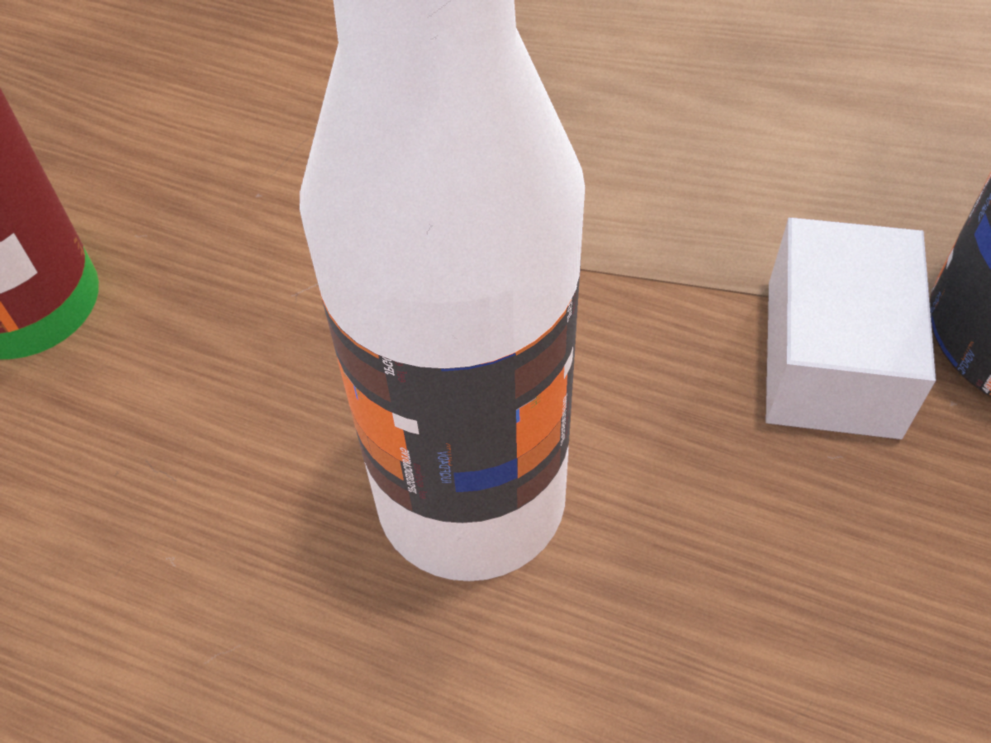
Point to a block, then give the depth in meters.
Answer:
(849,328), 0.327 meters

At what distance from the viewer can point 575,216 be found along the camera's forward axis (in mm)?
219

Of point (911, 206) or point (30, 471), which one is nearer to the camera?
point (30, 471)

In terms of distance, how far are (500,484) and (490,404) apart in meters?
0.039

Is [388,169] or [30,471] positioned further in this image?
[30,471]

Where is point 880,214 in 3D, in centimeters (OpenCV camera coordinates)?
(14.3, -5.8, 40.0)

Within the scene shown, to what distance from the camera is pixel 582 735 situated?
29.9 centimetres

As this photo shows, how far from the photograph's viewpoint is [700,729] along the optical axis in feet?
0.980

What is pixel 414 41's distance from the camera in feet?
0.577

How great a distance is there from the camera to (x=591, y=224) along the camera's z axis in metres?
0.401

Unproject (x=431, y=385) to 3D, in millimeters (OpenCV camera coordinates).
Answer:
(-14, 3, 235)

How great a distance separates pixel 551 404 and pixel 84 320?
0.662ft

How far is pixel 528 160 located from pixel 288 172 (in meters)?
0.239

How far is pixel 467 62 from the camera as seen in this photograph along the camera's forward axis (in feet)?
0.595

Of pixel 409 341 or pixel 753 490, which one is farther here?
pixel 753 490

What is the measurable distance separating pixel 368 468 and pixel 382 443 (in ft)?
0.101

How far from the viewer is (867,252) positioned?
344 mm

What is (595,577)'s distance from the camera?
0.324 meters
